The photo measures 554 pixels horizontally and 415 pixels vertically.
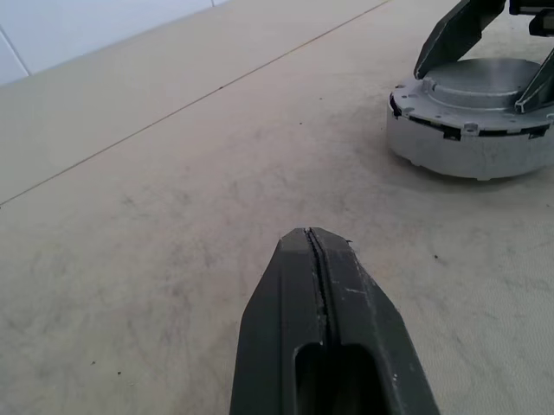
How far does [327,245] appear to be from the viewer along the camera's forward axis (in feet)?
0.263

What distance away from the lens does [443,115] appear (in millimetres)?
173

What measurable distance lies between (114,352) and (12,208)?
0.173 m

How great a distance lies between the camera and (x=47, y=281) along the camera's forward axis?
178 mm

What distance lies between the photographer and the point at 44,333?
151mm

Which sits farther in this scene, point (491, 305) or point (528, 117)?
point (528, 117)

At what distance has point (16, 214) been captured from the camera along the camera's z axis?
0.234 meters

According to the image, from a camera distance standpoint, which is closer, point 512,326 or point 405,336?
point 405,336

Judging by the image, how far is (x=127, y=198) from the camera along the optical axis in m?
0.223

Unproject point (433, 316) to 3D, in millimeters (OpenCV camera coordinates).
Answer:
(58, 40, 125)

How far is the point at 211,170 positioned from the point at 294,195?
0.222ft

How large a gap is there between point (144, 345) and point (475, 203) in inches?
6.45

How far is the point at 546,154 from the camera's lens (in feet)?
0.536

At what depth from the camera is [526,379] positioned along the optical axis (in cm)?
10.4

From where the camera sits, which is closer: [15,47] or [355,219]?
[355,219]

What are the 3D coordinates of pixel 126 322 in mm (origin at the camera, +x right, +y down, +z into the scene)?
(-66, 49, 147)

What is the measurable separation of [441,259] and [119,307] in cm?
14.4

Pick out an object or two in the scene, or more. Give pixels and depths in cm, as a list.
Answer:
- motor housing (471, 143): 16.4 cm
